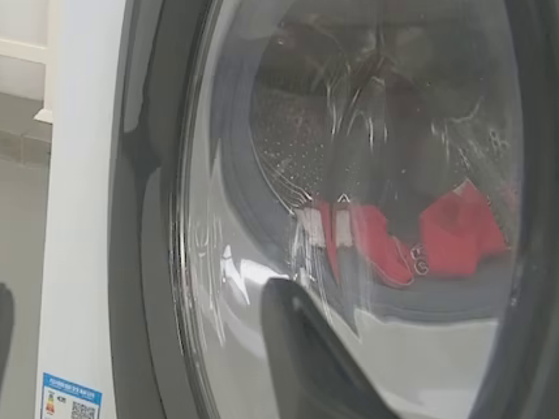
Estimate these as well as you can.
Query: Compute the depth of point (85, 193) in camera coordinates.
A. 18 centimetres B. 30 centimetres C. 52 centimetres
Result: C
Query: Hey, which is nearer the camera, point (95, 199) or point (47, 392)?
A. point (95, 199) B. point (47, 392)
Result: A
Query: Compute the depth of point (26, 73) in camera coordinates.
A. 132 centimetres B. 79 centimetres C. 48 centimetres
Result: A
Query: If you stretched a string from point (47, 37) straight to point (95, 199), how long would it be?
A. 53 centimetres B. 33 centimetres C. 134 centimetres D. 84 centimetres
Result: D
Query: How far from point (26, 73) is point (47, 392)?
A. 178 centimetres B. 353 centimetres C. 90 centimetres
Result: C
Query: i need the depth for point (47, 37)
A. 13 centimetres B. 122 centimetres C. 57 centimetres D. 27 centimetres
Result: B
